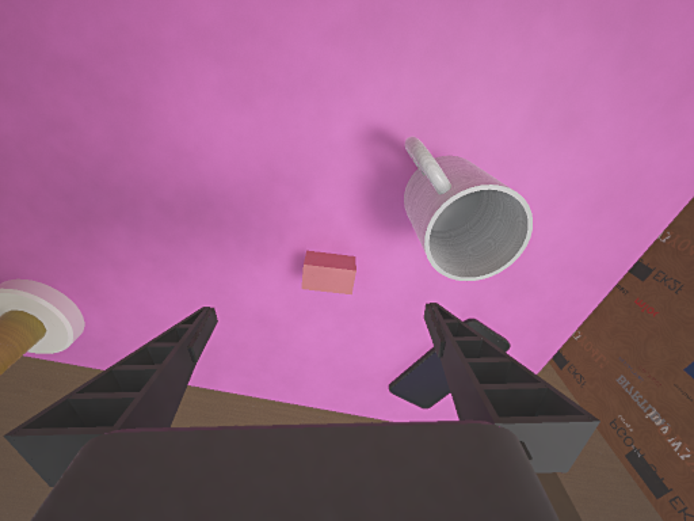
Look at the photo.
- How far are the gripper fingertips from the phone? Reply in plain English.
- The gap from the gripper tips to the phone is around 28.6 cm.
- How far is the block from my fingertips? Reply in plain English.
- From the end effector fingertips to the block it is 14.0 cm.
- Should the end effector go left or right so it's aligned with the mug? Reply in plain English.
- The side of the gripper that the mug is on is the right.
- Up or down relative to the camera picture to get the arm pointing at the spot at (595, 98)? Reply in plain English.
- From the wrist cam's viewpoint, getting the tool on the spot at (595, 98) means going up.
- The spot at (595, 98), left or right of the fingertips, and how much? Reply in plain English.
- For the fingers to line up with the spot at (595, 98), the hand should shift 21.1 cm to the right.
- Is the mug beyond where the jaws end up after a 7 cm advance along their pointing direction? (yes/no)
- yes
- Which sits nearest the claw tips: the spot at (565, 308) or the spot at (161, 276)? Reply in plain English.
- Comparing distances from the fingertips to the spot at (565, 308) and to the spot at (161, 276), the shorter one belongs to the spot at (161, 276).
